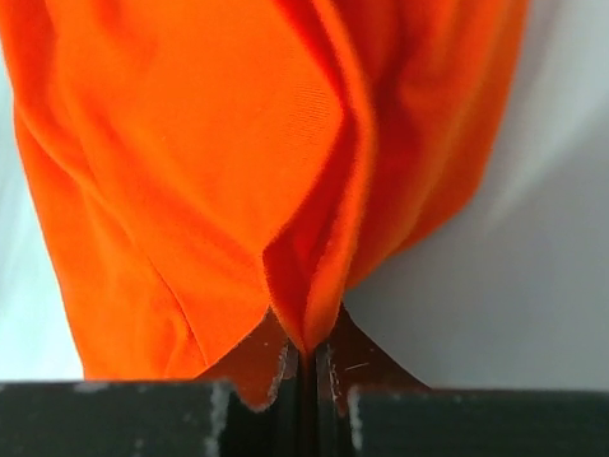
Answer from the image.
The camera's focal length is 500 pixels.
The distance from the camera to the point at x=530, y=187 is 11.9 centimetres.
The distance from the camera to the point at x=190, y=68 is 16.1 centimetres.
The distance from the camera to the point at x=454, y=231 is 13.3 centimetres.
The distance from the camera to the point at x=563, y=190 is 11.4 centimetres.
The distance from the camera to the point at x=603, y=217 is 11.0 centimetres.
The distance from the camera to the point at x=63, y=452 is 3.0 centimetres.
